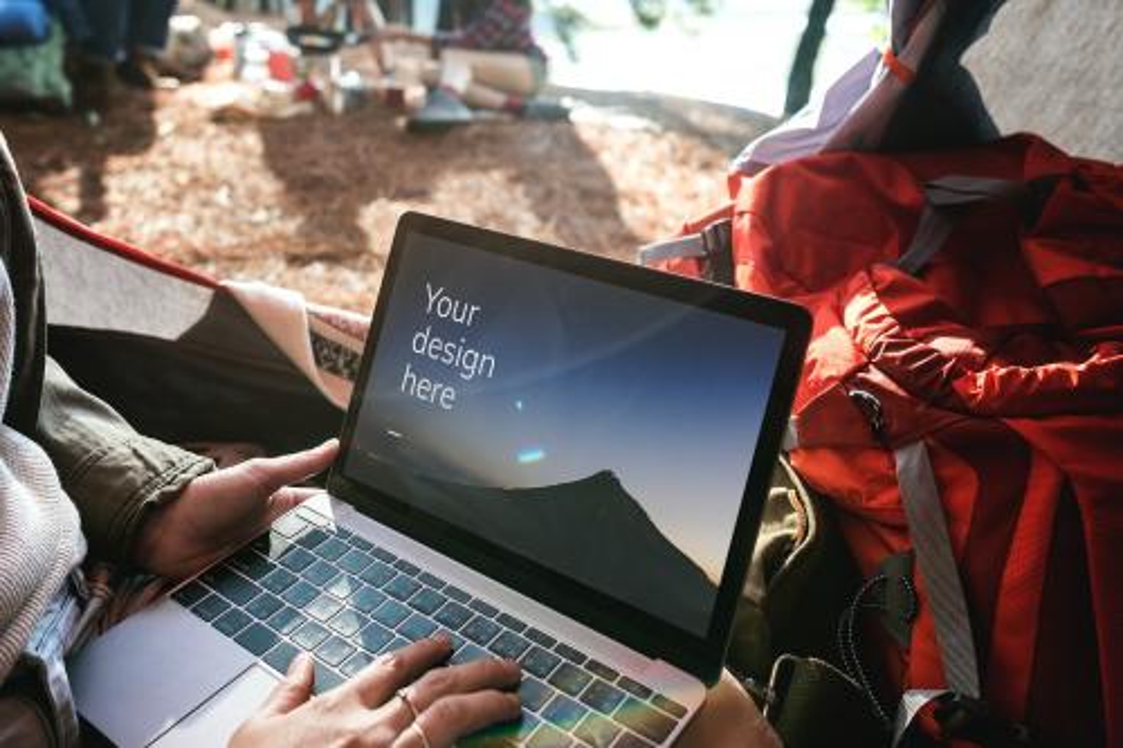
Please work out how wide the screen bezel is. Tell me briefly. It's about 307 mm across.
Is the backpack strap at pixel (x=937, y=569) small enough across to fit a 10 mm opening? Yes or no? No.
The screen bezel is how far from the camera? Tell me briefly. 681 mm or so.
